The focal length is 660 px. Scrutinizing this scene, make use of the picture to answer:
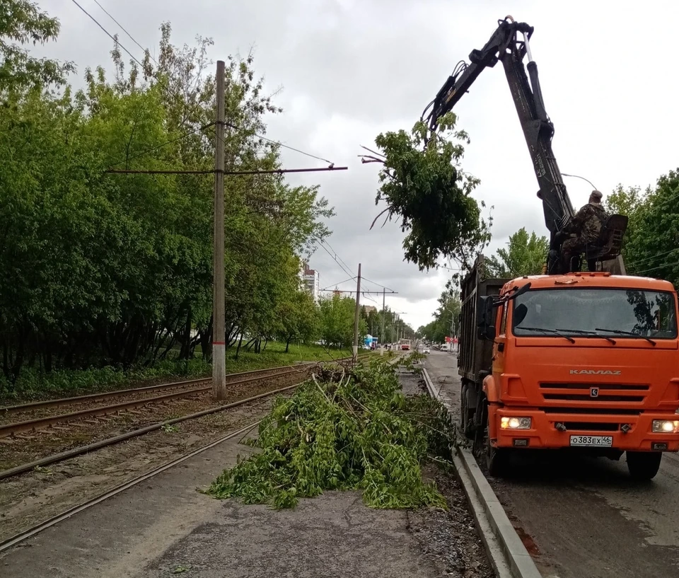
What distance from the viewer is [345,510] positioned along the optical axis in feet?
23.0

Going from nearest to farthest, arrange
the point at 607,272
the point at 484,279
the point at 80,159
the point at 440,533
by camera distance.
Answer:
the point at 440,533 < the point at 607,272 < the point at 484,279 < the point at 80,159

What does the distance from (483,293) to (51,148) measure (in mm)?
12096

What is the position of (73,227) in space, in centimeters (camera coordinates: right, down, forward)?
(-704, -163, 1741)

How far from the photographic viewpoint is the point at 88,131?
21656 mm

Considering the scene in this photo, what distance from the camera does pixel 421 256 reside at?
14219 millimetres

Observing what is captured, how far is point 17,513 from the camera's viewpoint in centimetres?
675

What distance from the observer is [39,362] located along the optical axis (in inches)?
981

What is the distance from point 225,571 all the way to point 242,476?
2739 mm

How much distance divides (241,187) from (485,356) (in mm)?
19172

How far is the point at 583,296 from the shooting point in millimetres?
8344

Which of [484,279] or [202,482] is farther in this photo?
[484,279]

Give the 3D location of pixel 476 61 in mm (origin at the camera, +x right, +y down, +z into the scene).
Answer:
(2498, -4158, 11992)

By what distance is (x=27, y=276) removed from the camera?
55.2 ft

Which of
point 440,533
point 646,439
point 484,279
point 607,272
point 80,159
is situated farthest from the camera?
point 80,159

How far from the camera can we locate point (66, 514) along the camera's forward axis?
653 cm

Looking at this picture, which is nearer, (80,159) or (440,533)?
(440,533)

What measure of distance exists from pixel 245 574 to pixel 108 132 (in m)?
18.8

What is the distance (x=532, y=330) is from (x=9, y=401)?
1332cm

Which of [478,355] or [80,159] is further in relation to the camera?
[80,159]

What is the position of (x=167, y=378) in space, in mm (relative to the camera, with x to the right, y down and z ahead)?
(-6825, 3574, 26141)

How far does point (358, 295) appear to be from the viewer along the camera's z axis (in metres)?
51.2

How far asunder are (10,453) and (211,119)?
20353mm
